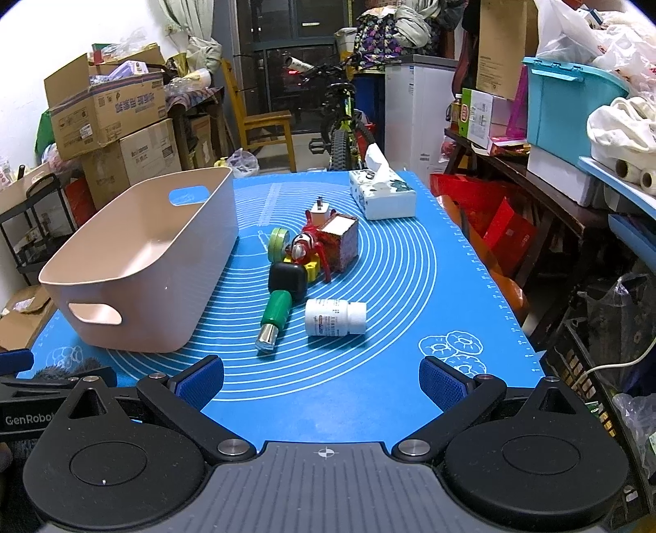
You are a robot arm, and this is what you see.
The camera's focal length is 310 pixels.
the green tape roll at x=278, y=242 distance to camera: 40.6 cm.
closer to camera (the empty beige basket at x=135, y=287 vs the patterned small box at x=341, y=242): The empty beige basket.
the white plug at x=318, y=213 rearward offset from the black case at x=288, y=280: 9.9 cm.
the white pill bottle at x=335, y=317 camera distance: 30.1 cm.
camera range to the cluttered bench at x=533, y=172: 73.0 cm.
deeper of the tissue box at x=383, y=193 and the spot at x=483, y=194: The spot at x=483, y=194.
